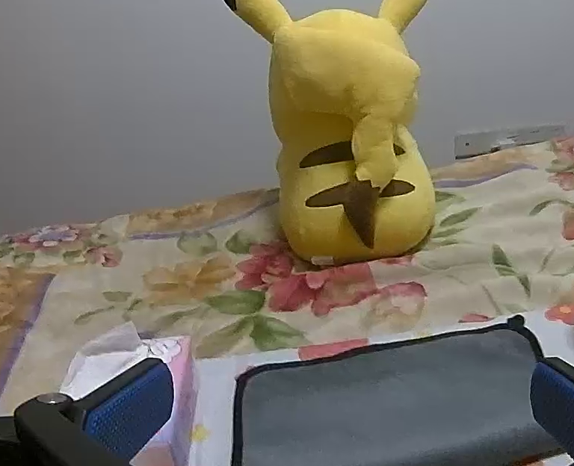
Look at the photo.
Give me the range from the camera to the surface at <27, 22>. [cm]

156.7 cm

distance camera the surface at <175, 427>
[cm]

43.4 cm

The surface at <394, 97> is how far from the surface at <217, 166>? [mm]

1149 mm

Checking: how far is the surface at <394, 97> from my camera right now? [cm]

70.0 cm

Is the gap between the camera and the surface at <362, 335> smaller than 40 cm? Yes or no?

no

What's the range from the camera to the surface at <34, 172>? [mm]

1762 mm

